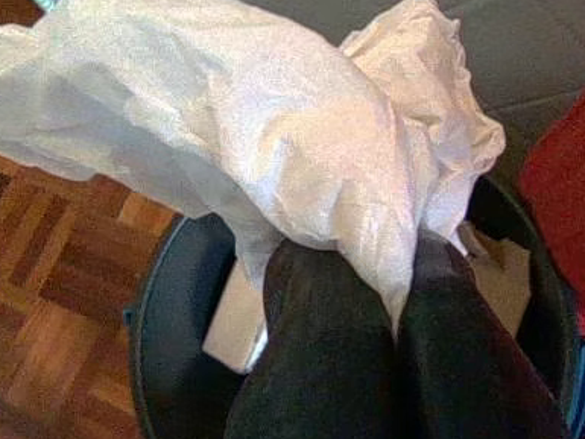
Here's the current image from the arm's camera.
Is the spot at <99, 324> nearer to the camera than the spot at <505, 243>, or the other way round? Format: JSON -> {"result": "spot at <505, 243>"}
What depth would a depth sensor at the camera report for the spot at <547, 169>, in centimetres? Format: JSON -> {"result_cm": 30.6}
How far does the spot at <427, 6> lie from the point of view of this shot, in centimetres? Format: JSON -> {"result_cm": 13.3}
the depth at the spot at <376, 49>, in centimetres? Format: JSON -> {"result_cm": 10.6}
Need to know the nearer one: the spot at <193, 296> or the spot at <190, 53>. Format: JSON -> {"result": "spot at <190, 53>"}
